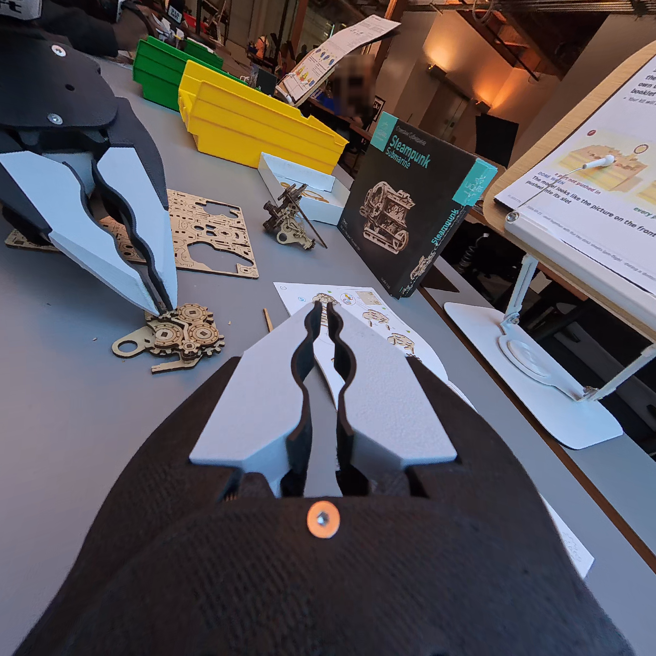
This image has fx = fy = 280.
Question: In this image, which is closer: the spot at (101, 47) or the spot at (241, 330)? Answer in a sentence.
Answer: Between the spot at (101, 47) and the spot at (241, 330), the lens is nearest to the spot at (241, 330).

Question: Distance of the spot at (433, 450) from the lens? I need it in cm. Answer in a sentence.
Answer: The depth at the spot at (433, 450) is 6.6 centimetres.

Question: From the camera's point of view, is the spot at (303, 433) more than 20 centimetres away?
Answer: No

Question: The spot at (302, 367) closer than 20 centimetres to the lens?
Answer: Yes

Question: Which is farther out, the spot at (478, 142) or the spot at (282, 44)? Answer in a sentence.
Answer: Between the spot at (478, 142) and the spot at (282, 44), the more distant from the lens is the spot at (282, 44).

